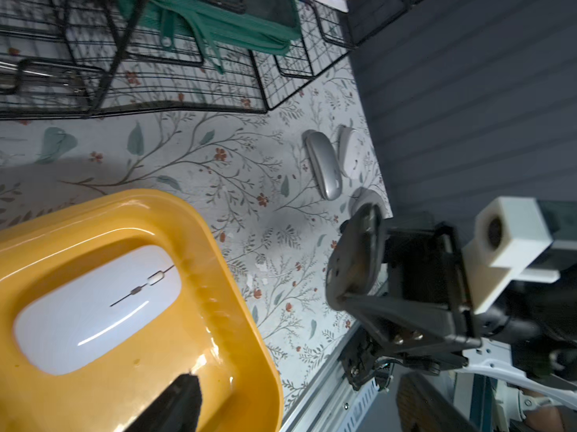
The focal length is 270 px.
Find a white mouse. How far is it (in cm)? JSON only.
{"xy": [98, 306], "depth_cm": 19.3}
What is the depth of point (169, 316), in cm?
24.9
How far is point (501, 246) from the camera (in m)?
0.15
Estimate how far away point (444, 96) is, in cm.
55.2
